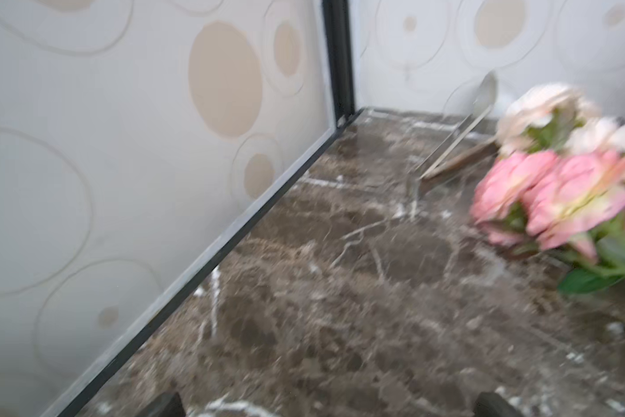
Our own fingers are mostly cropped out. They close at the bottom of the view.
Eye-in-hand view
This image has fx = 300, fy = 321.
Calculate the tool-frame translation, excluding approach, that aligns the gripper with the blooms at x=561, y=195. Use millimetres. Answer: 151 mm right, then 26 mm up
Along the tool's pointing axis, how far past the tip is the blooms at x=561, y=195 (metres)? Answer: around 0.121 m
